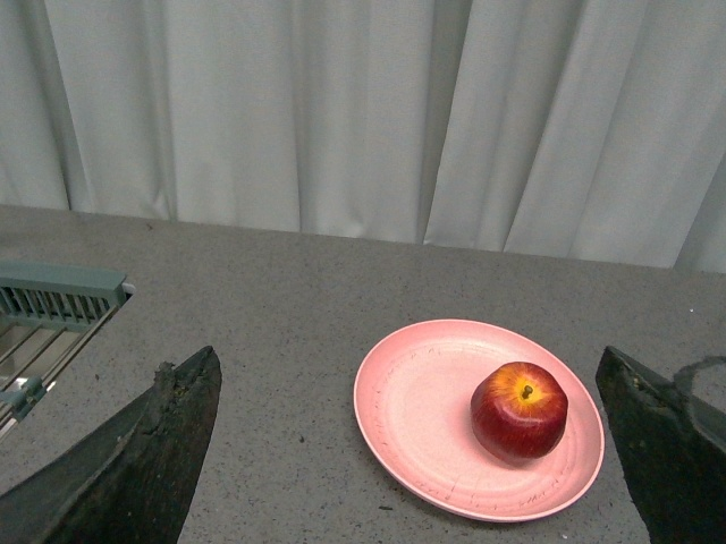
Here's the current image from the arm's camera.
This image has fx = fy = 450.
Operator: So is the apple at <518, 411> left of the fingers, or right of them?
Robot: right
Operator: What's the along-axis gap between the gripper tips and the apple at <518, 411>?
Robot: 180 millimeters
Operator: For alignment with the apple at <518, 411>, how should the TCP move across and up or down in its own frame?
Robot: right: 115 millimeters, down: 206 millimeters
